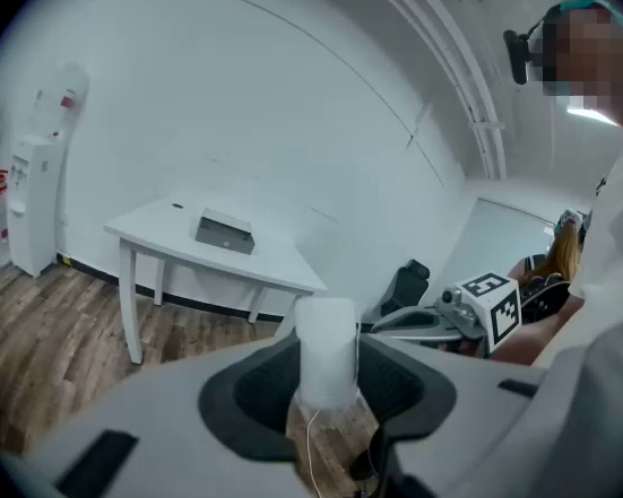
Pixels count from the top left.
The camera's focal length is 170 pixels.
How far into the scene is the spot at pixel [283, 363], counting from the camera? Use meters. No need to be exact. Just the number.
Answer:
0.09
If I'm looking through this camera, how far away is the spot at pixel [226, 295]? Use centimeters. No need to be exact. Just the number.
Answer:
118
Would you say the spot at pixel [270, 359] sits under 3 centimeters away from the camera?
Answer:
Nope
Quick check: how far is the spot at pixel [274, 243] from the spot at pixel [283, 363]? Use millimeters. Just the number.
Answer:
983
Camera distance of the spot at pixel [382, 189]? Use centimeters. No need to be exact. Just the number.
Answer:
130
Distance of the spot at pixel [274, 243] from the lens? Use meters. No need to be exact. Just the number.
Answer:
1.04
